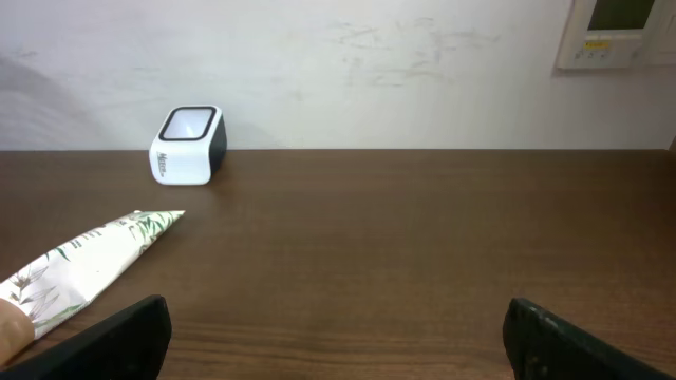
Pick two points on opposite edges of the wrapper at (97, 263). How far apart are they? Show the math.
True size ≈ 5.3 cm
Edge pixels: (79, 237), (110, 282)
Apparent size = √((110 - 79)² + (282 - 237)²) = 55 px
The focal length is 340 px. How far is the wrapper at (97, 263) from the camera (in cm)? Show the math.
Distance from the camera = focal length × true size / apparent size = 340 × 5.3 / 55 = 32.8 cm
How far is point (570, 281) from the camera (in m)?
0.34
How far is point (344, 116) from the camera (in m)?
0.61
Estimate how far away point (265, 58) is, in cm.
56.8
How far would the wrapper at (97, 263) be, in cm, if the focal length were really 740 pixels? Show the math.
Distance from the camera = focal length × true size / apparent size = 740 × 5.3 / 55 = 71.3 cm
